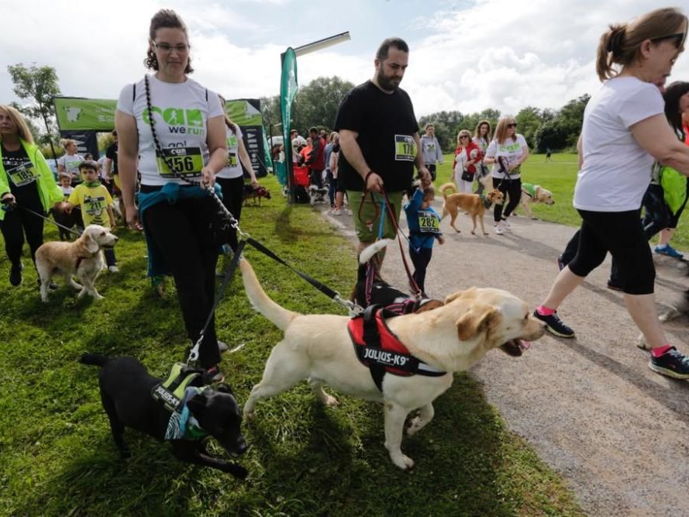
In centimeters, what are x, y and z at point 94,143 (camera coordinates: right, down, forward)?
(-1297, -600, 1822)

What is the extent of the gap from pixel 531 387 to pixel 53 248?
564cm

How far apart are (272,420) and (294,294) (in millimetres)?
2095

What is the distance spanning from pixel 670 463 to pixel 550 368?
0.97 m

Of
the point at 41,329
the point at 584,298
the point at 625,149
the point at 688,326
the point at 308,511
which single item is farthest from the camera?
the point at 584,298

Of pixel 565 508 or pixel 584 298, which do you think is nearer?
pixel 565 508

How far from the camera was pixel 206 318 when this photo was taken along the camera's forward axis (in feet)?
8.51

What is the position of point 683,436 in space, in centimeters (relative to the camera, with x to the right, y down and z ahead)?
(219, 115, 241)

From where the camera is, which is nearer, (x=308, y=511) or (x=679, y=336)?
(x=308, y=511)

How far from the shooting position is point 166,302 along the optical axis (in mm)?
4310

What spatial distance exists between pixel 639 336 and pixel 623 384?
0.87 meters

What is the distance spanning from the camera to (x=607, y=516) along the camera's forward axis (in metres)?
1.92

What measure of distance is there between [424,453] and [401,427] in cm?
30

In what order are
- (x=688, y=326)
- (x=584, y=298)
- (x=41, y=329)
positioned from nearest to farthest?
1. (x=688, y=326)
2. (x=41, y=329)
3. (x=584, y=298)

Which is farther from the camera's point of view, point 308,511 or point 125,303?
point 125,303

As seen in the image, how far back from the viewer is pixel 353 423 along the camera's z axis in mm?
2539

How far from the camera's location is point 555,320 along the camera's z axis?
3.58 m

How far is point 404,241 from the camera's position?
7.39m

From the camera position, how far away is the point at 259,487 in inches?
81.8

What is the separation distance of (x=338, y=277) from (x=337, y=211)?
15.4ft

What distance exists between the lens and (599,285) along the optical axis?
485 cm

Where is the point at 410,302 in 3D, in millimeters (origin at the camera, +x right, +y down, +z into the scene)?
(457, 309, 2531)

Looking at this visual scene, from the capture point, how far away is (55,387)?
9.24 ft
